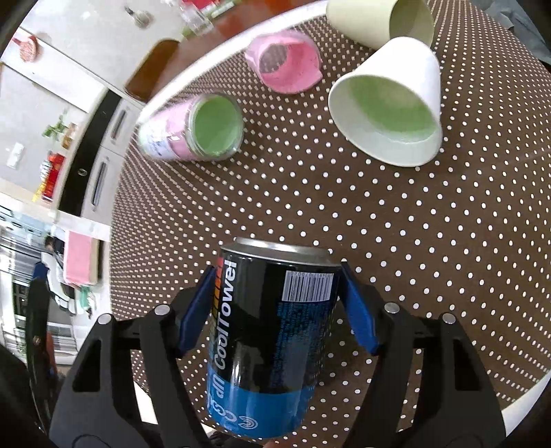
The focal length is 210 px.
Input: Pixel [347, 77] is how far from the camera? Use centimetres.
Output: 9.0 centimetres or so.
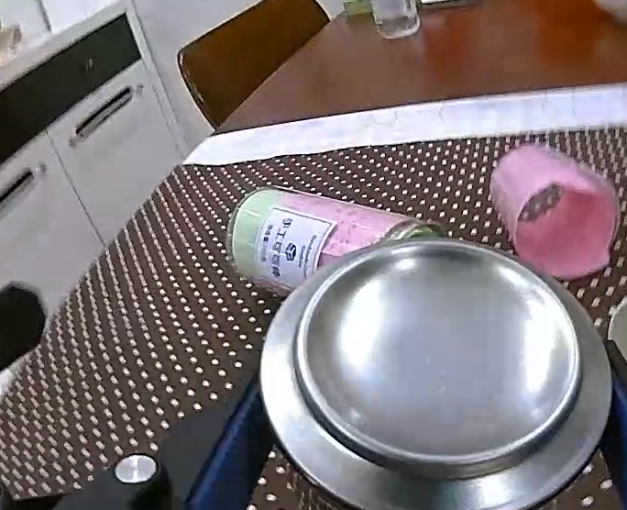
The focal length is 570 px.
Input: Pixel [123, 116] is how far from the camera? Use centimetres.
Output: 145.7 centimetres or so.
